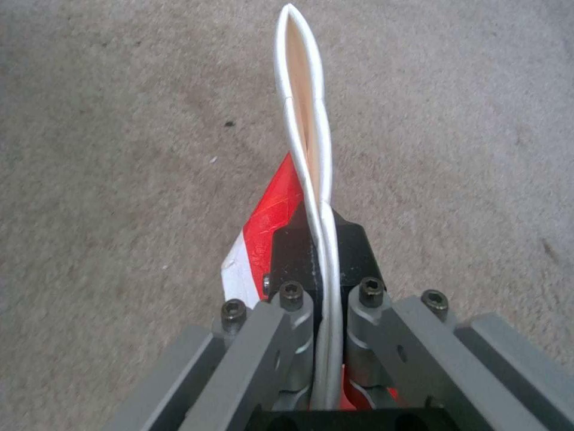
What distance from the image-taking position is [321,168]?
0.12 meters
